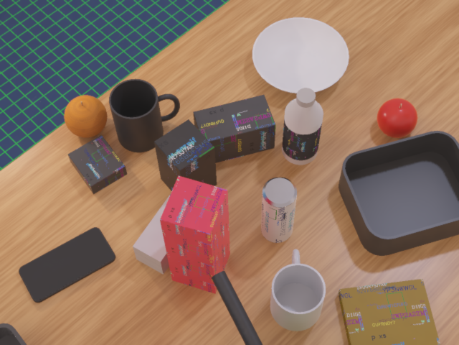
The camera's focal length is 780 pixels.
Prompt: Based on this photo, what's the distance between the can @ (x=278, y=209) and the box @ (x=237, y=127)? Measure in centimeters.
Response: ~20 cm

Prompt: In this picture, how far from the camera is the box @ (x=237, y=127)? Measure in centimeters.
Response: ~133 cm

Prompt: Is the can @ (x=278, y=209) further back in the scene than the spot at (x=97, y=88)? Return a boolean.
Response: false

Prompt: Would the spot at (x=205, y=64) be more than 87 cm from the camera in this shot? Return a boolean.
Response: true

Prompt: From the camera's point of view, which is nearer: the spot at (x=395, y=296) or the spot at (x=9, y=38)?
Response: the spot at (x=395, y=296)

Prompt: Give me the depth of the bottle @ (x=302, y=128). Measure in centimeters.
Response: ~128 cm

